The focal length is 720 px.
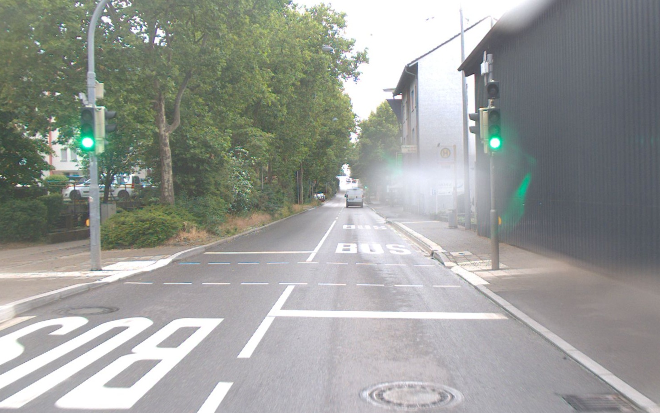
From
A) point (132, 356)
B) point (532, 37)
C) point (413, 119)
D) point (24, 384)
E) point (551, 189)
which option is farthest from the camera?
point (413, 119)

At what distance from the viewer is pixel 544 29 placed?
16.4 m

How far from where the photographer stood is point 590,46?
1335cm

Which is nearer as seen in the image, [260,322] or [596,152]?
[260,322]

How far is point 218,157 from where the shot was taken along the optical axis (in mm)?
26895

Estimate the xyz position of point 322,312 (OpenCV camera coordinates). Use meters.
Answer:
(-0.10, 1.37, 9.90)

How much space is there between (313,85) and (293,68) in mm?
12702

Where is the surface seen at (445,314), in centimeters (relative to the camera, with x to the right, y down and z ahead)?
(158, 140, 981)

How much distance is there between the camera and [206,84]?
31.4m

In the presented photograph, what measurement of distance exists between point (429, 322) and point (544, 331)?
4.97 feet

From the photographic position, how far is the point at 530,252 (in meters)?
17.8

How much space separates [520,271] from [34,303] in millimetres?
8846

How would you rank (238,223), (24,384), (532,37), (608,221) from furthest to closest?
(238,223) > (532,37) > (608,221) > (24,384)

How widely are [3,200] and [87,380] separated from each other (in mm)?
22734

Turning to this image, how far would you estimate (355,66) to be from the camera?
48224 mm

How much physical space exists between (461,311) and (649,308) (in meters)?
2.50

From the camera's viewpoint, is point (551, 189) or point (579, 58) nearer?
point (579, 58)

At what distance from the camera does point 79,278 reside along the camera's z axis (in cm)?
1390

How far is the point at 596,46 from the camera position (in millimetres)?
13023

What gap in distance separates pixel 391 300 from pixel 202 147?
16318 mm

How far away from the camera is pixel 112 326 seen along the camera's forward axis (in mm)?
8903

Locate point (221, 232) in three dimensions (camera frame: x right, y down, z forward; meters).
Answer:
(-3.92, 0.91, 26.59)

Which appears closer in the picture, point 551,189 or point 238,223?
point 551,189
